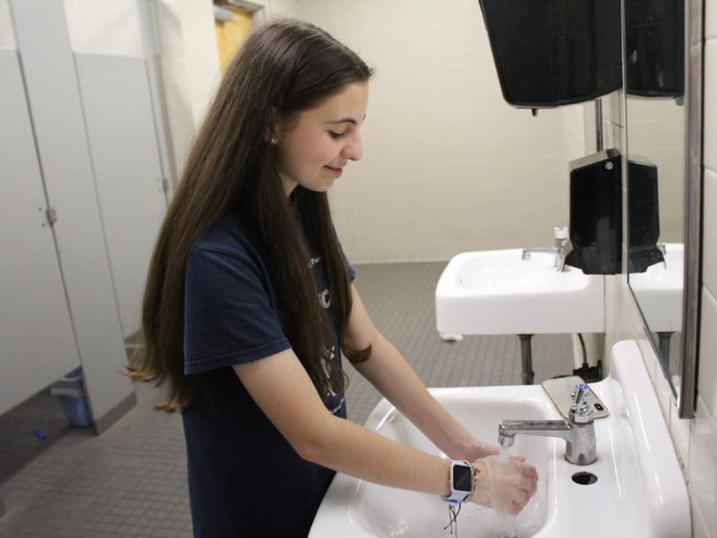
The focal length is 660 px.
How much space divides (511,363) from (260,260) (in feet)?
8.60

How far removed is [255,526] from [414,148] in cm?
456

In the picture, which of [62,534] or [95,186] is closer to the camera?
[62,534]

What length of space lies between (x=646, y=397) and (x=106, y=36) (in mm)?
3811

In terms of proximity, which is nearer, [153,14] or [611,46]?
[611,46]

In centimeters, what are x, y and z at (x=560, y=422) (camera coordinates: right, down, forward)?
(30, 23, 99)

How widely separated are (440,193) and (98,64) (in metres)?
2.92

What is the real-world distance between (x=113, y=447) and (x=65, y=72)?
1.68m

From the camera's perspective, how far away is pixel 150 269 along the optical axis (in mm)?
1011

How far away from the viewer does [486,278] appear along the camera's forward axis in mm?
2193

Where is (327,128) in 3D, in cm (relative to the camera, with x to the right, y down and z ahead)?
(-5, -21, 97)

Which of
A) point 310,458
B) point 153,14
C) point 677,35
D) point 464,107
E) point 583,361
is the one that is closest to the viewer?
point 677,35

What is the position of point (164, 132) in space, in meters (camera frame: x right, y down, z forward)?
(-1.13, -0.80, 3.86)

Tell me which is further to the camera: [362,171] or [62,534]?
[362,171]

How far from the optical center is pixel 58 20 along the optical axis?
2.88m

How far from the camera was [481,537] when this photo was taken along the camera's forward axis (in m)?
1.09

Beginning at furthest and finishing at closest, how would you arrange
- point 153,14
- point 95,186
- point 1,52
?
point 153,14, point 95,186, point 1,52

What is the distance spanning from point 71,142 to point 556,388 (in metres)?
2.55

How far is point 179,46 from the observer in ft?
12.7

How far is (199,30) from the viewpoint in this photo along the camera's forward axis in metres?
4.02

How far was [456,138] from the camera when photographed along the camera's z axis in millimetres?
5234

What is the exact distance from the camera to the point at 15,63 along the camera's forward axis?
266 cm

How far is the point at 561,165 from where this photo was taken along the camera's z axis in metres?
4.98
